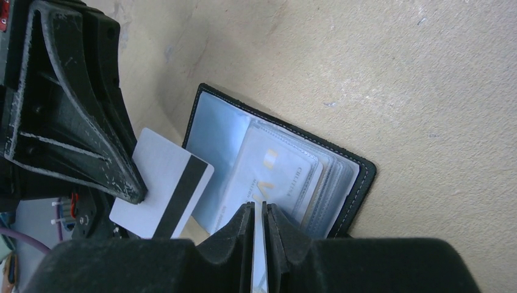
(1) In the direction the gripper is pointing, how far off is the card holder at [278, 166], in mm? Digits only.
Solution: 23
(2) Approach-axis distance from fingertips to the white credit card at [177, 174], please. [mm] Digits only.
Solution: 37
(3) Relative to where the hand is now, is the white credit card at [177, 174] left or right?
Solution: left
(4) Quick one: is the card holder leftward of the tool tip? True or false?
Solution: false
